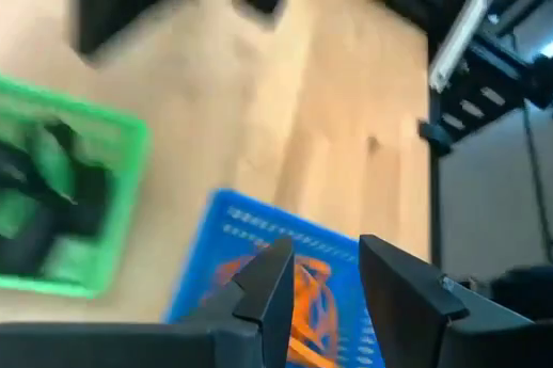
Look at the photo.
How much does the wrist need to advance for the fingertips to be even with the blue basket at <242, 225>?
about 5.5 inches
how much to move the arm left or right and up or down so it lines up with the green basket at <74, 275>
left 5.9 inches, down 2.6 inches
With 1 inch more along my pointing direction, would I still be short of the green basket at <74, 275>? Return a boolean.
true
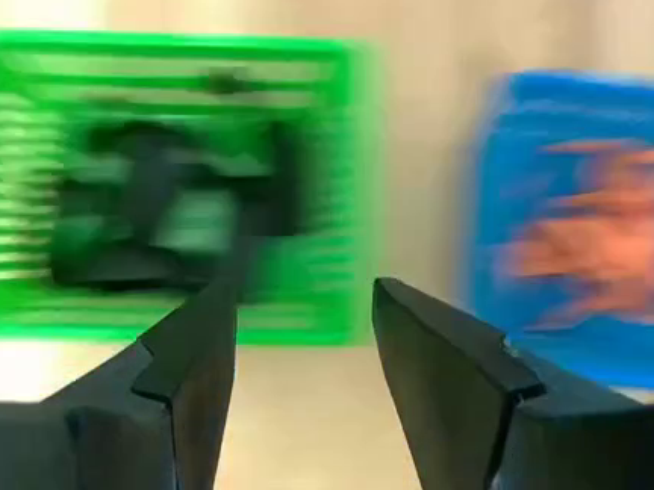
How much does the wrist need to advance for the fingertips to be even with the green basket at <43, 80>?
about 4.4 inches
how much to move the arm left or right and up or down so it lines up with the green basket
left 4.0 inches, up 1.6 inches
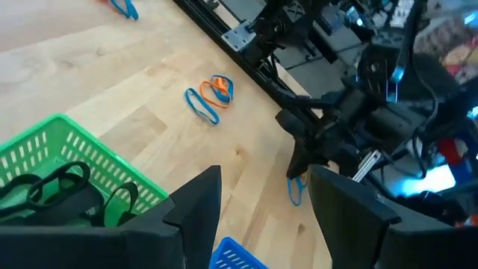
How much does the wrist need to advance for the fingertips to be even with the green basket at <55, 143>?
about 4.9 inches
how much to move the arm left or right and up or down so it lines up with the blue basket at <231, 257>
left 0.8 inches, down 6.6 inches
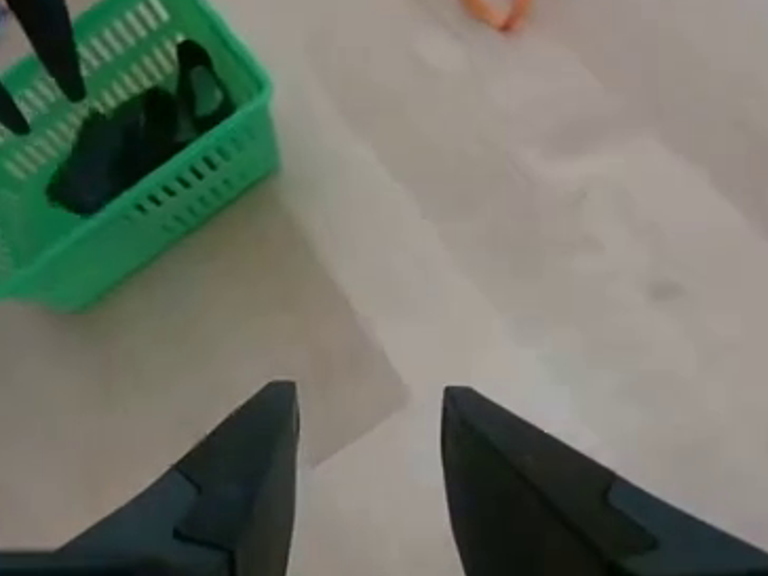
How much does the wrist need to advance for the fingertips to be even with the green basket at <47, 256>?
about 6.6 inches
